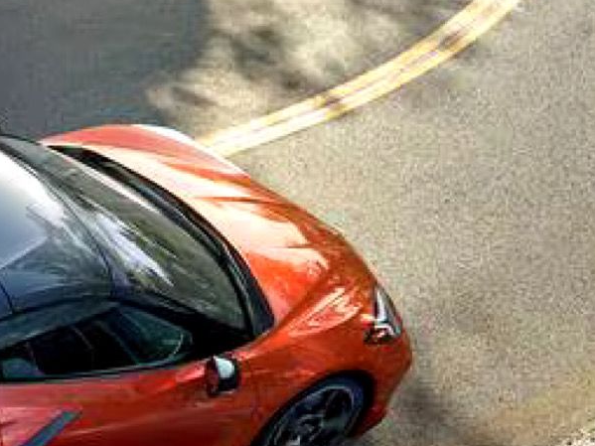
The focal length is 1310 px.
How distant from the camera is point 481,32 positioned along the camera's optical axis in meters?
13.0

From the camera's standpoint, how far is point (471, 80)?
1189cm

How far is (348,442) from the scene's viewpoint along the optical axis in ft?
23.3

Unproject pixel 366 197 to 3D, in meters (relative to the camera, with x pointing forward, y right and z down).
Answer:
(9.62, 0.47, -0.18)

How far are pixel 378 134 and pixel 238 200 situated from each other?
11.4 feet

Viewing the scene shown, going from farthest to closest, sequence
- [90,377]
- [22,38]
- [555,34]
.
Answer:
[555,34] > [22,38] > [90,377]

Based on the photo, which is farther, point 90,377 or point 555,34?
point 555,34

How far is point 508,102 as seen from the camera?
11.6 meters

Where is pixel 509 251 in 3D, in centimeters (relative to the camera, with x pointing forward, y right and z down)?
(935, 140, 20)

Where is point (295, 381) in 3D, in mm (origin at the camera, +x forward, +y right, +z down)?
(6308, -17, 753)

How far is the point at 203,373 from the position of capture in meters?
5.95

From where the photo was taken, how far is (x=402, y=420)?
747cm

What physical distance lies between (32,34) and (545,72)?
460 cm

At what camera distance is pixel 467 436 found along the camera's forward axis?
7503 mm

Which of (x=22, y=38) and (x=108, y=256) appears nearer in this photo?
(x=108, y=256)

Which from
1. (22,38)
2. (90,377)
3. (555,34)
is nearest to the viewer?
(90,377)

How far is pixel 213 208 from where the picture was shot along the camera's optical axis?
7088 mm

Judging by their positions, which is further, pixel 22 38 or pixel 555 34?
pixel 555 34

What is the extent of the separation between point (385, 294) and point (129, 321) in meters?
2.10

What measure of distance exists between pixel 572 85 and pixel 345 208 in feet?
11.6

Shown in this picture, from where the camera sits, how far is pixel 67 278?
558 cm

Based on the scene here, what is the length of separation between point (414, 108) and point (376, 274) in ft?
8.93

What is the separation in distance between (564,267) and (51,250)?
15.2 feet
